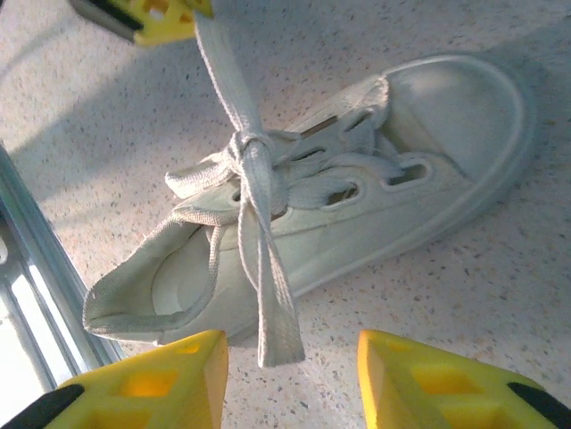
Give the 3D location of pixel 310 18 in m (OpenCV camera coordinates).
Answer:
(0.017, -0.142, 0.247)

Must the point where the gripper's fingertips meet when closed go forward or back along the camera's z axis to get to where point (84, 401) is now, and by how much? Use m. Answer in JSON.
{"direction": "back", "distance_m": 0.034}

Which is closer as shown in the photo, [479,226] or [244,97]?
[244,97]

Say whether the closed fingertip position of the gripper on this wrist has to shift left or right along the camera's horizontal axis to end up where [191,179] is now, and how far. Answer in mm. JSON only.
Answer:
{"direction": "left", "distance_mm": 50}

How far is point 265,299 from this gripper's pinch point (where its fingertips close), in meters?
0.032

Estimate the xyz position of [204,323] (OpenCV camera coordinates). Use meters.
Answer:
(-0.040, 0.052, 0.170)

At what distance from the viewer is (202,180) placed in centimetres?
17.2

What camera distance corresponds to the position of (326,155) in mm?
165

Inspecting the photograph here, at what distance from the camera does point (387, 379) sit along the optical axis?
2.63 inches

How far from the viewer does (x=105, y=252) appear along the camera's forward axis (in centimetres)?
29.5

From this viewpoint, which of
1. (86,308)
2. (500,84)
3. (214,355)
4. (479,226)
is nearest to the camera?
(214,355)

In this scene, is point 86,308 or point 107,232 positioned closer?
point 86,308

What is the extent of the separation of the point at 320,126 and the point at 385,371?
0.458ft

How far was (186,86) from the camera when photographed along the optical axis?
0.931 feet

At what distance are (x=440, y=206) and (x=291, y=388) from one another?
14.5 centimetres

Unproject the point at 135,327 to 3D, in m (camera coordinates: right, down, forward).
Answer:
(-0.074, 0.054, 0.170)

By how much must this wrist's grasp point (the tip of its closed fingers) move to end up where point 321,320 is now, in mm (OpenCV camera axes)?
(20, 29, 125)

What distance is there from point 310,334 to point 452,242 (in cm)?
10.1

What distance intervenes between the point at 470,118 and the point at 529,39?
3.46 inches

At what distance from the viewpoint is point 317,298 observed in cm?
22.1

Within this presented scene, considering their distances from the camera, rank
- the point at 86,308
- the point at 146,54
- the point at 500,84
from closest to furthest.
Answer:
the point at 500,84 → the point at 86,308 → the point at 146,54

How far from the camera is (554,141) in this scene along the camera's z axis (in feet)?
0.598

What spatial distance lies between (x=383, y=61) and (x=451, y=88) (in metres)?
0.079

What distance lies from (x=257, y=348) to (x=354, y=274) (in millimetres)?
82

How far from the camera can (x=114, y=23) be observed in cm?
15.6

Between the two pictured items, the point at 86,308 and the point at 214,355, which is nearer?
the point at 214,355

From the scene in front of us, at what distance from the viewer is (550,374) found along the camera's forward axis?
0.171 metres
